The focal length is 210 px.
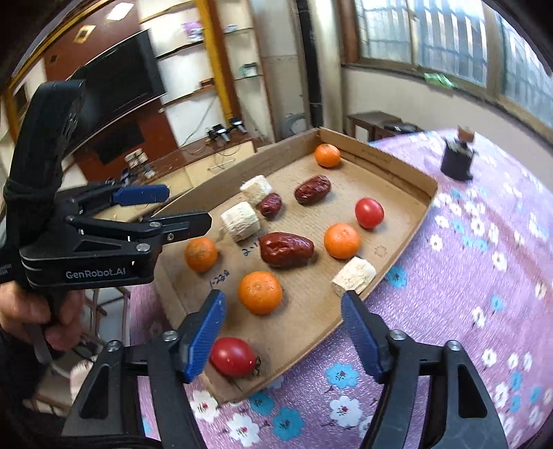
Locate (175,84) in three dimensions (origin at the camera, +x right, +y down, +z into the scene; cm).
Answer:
(-92.8, -133.2, 131.2)

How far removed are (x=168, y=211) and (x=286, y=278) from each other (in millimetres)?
155

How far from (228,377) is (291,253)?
112 millimetres

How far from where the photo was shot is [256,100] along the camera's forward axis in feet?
5.47

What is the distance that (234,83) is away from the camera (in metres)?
1.45

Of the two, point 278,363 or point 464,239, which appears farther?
point 464,239

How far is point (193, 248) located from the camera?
0.18 m

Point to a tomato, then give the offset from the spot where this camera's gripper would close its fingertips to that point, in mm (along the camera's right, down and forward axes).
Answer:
(232, 356), offset (-34, 43, -6)

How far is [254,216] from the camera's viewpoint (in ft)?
0.66

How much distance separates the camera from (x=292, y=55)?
145.8 cm

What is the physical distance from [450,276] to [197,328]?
221 mm

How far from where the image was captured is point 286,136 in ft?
6.85

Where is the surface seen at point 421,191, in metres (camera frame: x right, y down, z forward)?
(0.178, -0.060, 0.226)

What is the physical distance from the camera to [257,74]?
4.737 ft

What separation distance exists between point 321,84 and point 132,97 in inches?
61.89

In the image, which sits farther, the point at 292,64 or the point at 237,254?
the point at 292,64

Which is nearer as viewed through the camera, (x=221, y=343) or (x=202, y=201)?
(x=221, y=343)

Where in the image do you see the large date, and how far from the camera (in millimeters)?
[286,249], 175 millimeters

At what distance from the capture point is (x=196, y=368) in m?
0.07
